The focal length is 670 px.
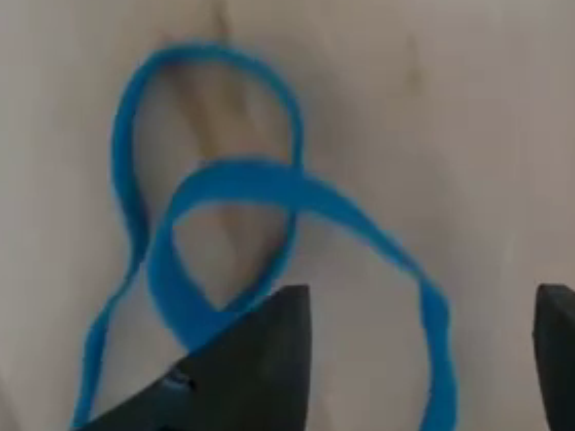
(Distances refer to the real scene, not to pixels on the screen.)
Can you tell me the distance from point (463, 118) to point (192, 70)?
0.073 metres

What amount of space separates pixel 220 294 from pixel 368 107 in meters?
0.070

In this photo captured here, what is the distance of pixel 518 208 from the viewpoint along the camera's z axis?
0.184m

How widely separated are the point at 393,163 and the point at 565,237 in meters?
0.055

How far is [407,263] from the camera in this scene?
192mm

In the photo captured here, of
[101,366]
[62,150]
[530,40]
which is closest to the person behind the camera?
[530,40]

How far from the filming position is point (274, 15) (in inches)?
6.82

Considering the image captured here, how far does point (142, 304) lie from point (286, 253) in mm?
46

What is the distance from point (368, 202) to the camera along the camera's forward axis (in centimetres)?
18.7

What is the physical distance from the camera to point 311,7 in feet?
0.563

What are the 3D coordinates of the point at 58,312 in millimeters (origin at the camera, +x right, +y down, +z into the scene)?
(-67, 29, 208)

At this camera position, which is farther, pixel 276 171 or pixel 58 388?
pixel 58 388

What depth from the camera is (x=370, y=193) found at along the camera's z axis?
187 mm

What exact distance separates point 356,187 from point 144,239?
62 mm

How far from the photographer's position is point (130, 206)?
193 mm

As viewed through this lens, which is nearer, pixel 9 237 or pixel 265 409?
pixel 265 409

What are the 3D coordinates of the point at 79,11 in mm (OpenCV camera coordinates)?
(-53, -53, 178)

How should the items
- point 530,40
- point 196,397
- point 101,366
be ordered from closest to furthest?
point 196,397, point 530,40, point 101,366

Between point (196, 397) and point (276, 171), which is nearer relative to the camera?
point (196, 397)

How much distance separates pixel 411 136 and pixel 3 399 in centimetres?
15.0

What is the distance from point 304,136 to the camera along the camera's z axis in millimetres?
183

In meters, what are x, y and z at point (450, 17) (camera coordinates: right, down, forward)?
(0.042, -0.051, 0.169)

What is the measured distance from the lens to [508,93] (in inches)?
6.85
